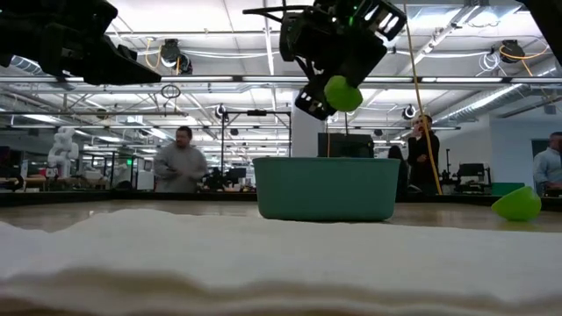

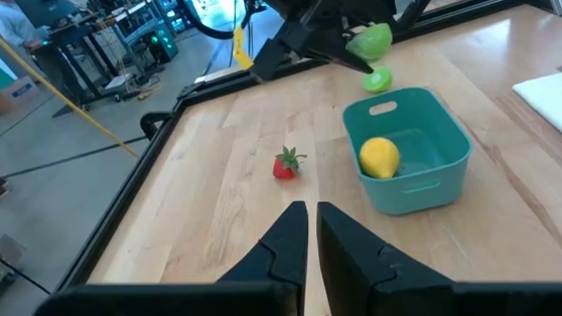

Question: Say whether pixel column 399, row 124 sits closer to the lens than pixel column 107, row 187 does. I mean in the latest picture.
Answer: Yes

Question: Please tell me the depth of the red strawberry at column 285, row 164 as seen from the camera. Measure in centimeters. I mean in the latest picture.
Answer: 41.1cm

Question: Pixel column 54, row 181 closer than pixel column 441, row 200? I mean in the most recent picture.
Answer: No

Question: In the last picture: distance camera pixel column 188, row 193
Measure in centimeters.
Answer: 47.9cm

